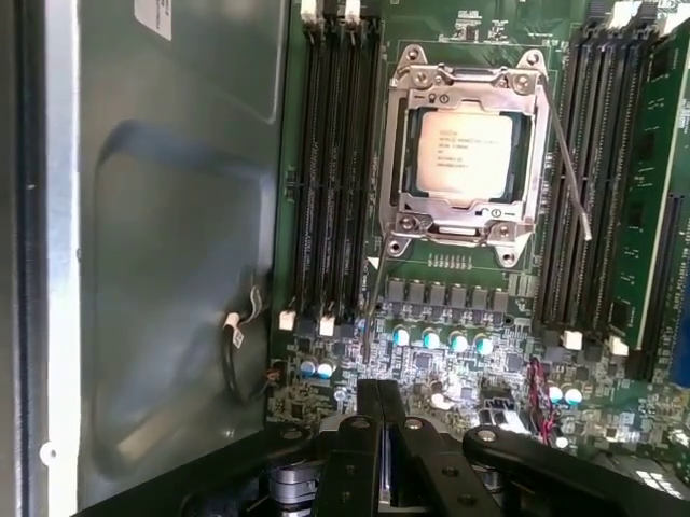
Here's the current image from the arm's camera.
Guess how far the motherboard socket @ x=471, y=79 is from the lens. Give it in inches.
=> 7.8 in
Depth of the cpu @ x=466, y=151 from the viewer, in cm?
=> 20.0 cm
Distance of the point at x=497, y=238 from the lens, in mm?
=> 206 mm
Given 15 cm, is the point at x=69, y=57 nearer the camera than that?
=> Yes
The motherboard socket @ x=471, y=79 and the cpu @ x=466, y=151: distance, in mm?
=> 33 mm
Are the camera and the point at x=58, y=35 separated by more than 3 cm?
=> Yes
